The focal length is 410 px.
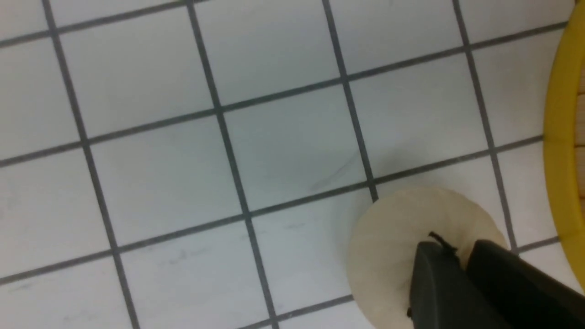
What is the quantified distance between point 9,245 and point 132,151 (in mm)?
53

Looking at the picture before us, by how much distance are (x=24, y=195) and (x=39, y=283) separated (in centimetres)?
3.1

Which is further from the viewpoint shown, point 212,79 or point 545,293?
point 212,79

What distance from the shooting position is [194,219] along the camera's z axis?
0.149 m

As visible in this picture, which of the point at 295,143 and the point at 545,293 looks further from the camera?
the point at 295,143

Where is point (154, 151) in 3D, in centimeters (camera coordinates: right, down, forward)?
(-5.0, -0.7, 14.7)

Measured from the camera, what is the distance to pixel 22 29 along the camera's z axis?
14.2 cm

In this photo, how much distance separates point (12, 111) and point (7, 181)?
0.95 inches

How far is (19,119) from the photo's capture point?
143mm

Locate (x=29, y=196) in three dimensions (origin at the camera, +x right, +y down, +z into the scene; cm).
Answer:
(-9.2, 0.9, 14.4)

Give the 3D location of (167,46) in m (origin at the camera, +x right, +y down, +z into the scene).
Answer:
(-0.045, -0.044, 0.147)

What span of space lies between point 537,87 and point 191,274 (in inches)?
5.80

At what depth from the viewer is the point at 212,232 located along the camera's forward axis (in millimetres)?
150

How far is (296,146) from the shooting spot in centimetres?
15.2

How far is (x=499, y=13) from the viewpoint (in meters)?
0.156

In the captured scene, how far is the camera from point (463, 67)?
0.510 ft

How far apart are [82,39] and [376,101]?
106 millimetres

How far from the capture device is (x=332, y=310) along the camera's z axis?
0.154 metres

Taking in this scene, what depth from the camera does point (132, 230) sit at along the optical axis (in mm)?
148

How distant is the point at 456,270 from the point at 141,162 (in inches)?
4.25
